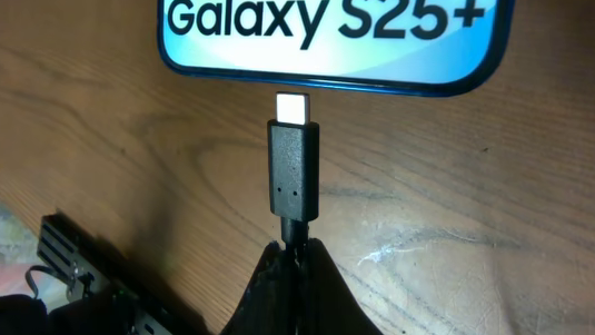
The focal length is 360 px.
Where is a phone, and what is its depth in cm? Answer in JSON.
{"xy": [356, 15], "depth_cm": 6.9}
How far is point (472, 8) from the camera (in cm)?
6.1
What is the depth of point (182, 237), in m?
0.382
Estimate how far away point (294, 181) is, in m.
0.089
